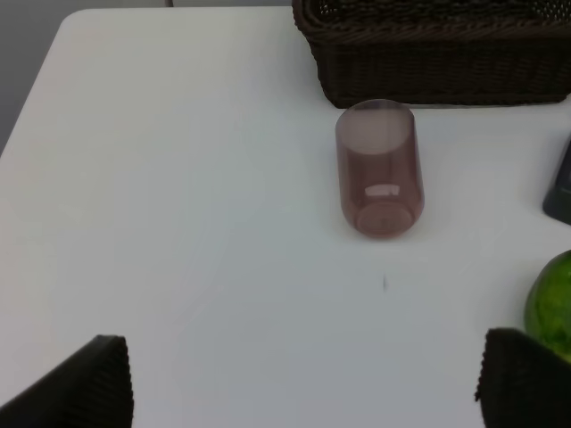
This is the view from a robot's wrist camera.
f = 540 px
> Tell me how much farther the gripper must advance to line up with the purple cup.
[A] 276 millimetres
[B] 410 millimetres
A
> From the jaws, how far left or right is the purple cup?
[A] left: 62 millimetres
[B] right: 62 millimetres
B
